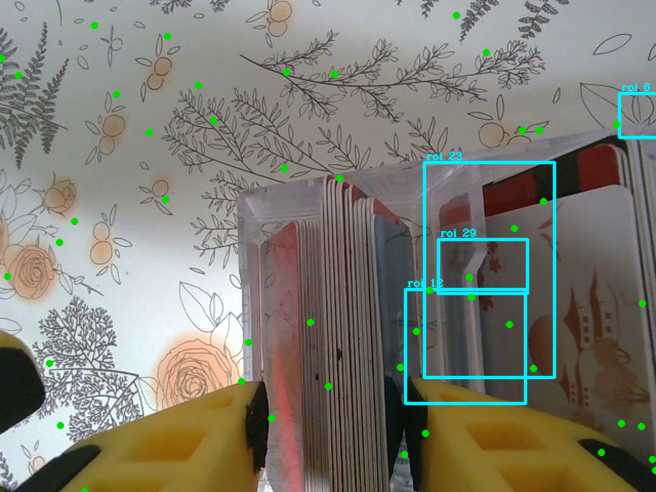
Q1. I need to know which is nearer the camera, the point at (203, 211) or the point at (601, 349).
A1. The point at (601, 349).

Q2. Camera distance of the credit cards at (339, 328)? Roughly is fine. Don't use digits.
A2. Eight centimetres.

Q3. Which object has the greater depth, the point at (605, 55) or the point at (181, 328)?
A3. The point at (181, 328).

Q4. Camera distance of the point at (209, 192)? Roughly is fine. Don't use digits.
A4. Seventeen centimetres.

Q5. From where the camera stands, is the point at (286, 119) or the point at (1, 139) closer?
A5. The point at (286, 119).

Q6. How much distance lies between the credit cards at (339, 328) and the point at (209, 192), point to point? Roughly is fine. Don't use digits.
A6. Twelve centimetres.

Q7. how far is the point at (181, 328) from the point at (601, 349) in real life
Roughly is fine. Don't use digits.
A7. Fifteen centimetres.

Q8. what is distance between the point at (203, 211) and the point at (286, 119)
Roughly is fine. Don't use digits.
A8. Five centimetres.

